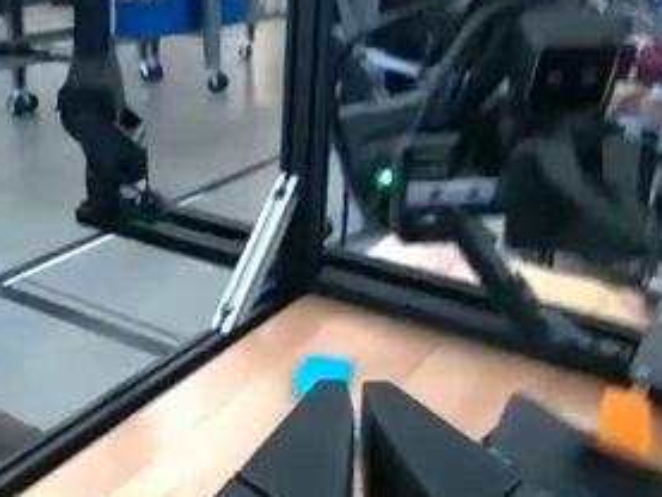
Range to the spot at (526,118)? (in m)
0.420
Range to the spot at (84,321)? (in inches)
90.9
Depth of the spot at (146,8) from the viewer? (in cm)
479.9
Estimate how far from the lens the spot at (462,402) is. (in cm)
56.9
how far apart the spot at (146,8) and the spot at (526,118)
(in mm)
4767
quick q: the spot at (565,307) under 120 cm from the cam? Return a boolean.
True
